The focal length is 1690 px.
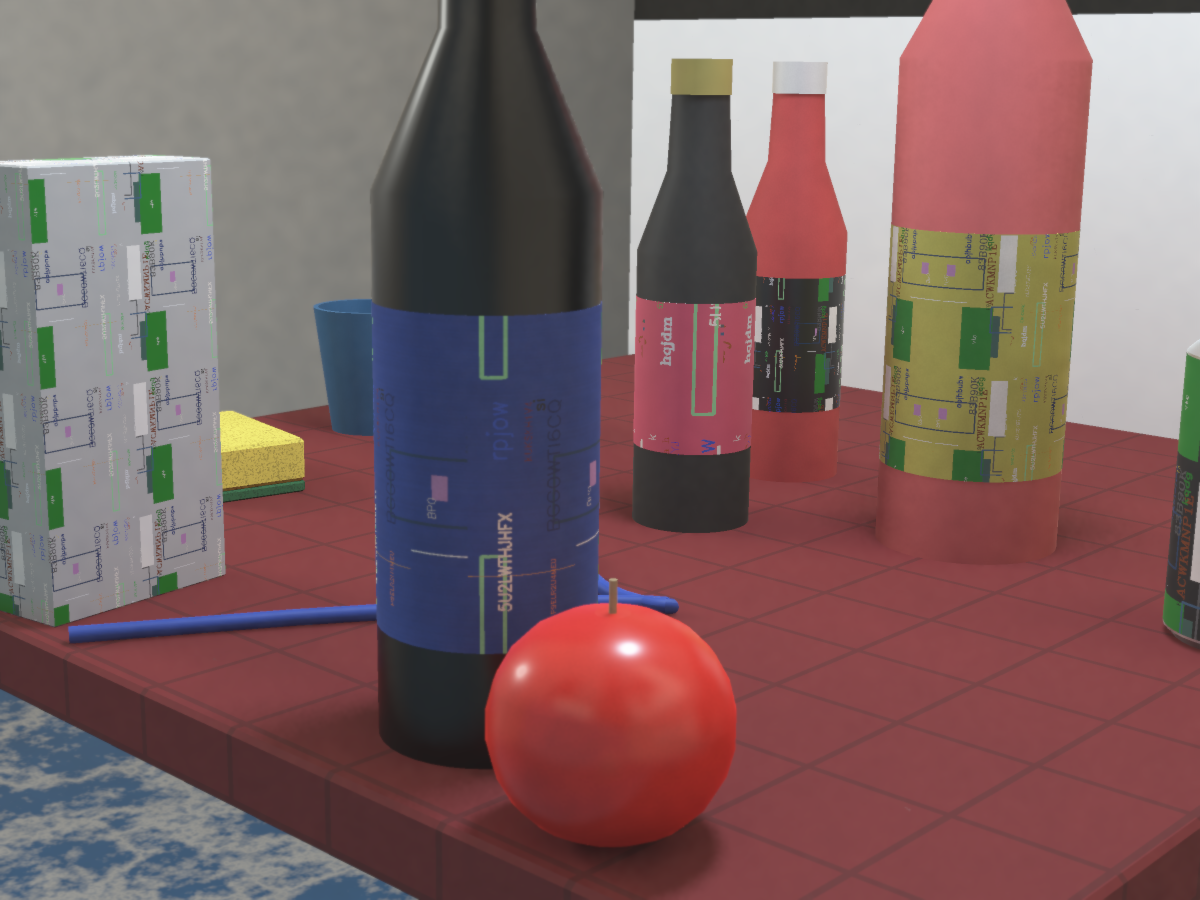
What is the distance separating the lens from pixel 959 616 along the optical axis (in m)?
0.719

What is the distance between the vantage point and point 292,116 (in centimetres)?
387.5

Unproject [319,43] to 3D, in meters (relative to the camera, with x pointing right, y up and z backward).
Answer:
(-0.648, 0.939, -3.899)

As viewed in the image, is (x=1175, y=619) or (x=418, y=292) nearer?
(x=418, y=292)

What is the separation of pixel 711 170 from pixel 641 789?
16.54 inches

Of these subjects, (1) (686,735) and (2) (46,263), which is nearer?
(1) (686,735)

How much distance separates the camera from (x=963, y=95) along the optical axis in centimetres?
75.4

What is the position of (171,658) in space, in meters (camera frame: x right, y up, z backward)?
(-0.166, -0.081, -0.655)

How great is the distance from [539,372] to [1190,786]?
0.251m

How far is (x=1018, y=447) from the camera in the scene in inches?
30.90

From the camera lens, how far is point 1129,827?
1.701 ft

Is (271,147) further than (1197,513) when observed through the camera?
Yes

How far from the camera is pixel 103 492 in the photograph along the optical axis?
698mm

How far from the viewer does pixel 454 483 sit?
53.5 centimetres

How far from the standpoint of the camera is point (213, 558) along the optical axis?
0.754 meters

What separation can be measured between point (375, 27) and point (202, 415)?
3.441 metres

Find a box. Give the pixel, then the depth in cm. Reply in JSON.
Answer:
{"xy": [107, 384], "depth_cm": 69.3}

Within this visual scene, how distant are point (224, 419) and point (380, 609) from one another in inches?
16.45
